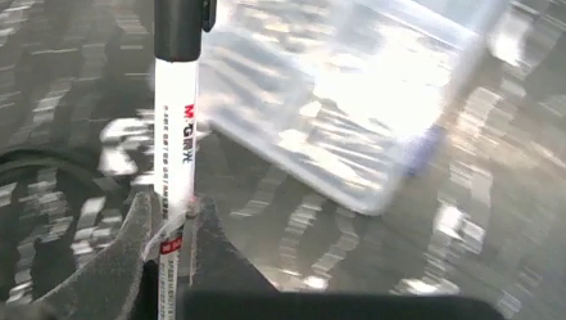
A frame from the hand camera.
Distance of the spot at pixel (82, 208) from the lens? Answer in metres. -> ~0.346 m
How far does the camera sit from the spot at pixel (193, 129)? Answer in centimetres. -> ~13.2 cm
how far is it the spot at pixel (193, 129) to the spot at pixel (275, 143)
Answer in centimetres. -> ~16.6 cm
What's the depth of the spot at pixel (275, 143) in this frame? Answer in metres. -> ~0.297 m
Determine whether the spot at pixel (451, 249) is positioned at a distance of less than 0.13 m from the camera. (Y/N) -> N
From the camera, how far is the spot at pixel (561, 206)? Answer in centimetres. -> ~30.2 cm
